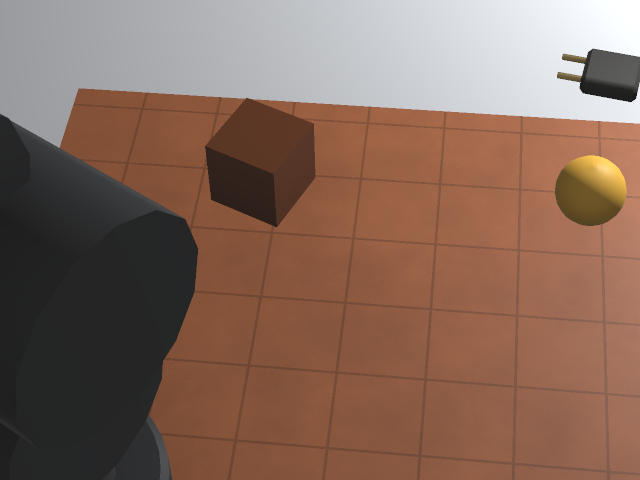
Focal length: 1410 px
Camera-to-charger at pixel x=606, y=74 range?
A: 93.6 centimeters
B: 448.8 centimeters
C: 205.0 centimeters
A
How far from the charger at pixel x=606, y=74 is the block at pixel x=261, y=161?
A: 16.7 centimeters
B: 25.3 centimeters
B
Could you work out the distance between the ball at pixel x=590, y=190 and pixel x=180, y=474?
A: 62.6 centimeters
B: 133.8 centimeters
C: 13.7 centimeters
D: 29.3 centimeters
D
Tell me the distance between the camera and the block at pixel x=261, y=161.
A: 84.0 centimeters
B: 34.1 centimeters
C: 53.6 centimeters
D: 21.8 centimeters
A
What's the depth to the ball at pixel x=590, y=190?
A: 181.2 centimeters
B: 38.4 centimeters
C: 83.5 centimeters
C
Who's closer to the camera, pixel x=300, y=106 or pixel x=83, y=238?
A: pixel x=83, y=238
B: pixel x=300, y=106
A
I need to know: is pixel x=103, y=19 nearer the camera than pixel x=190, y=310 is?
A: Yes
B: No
B
